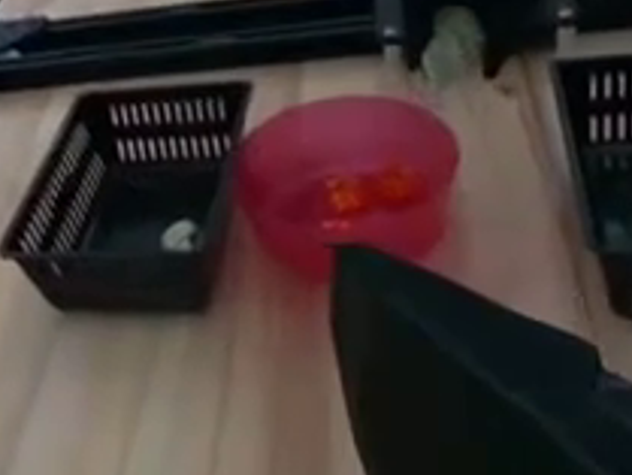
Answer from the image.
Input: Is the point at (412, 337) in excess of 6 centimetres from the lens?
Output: yes
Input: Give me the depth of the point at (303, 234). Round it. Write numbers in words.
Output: fifty centimetres
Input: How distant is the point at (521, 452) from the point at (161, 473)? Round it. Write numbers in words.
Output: thirty-eight centimetres
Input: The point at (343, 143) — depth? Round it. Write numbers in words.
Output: fifty-eight centimetres
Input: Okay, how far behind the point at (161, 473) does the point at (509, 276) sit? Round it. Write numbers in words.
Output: seven centimetres
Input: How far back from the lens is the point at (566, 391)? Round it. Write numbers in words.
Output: eight centimetres
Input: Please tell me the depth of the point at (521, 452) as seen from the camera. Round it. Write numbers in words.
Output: eight centimetres
